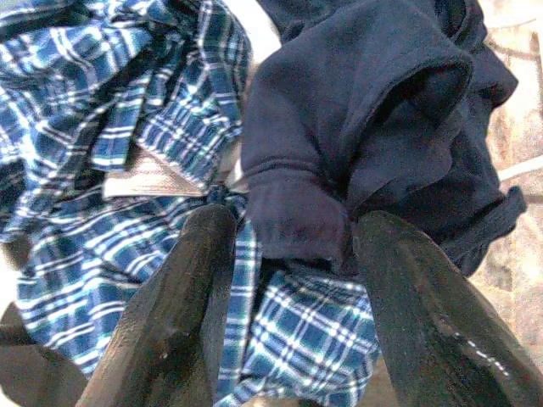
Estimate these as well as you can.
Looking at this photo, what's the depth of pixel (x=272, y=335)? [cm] About 16.3 centimetres
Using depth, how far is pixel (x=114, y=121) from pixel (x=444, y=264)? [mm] About 168 millimetres
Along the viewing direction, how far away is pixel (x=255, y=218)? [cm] About 16.2 centimetres
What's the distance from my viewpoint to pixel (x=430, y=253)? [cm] About 7.1 centimetres
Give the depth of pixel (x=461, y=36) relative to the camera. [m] About 0.221 metres
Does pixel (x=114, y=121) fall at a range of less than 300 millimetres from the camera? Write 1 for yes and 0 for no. 1
